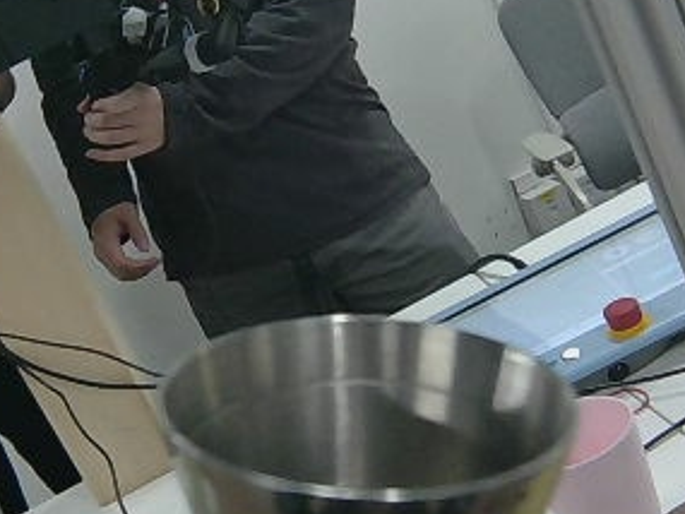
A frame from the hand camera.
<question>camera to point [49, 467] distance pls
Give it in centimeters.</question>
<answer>156.0 centimeters</answer>
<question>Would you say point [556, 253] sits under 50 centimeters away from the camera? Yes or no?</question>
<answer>No</answer>
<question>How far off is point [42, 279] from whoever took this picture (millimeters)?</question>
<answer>1063 millimeters</answer>
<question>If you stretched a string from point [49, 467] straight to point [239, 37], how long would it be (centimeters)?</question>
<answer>71.8 centimeters</answer>
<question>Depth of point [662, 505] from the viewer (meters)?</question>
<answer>0.743 meters</answer>
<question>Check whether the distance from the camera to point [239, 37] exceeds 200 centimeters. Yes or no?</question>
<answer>No</answer>
